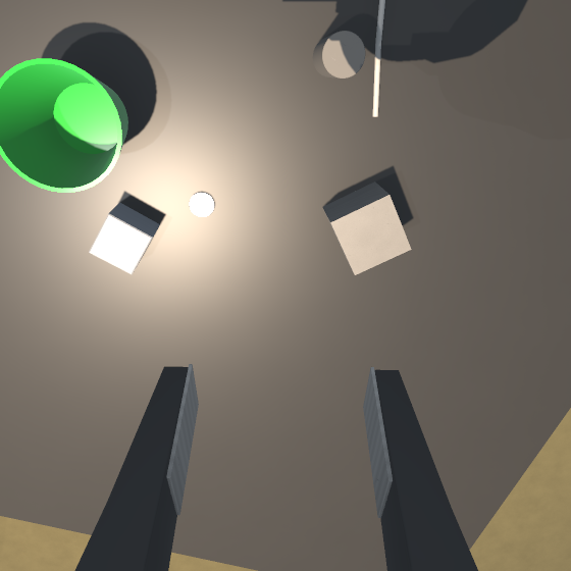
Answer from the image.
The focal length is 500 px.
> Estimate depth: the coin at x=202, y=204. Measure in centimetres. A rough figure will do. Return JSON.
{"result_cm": 44}
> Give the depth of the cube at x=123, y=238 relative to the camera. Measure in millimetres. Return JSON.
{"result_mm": 406}
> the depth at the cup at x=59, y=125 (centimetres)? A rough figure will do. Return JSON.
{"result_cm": 40}
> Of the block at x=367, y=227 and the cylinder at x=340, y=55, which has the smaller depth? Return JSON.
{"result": "cylinder"}
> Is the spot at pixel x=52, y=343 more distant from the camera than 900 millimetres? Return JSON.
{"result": false}
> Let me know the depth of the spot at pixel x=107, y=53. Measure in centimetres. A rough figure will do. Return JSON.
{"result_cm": 39}
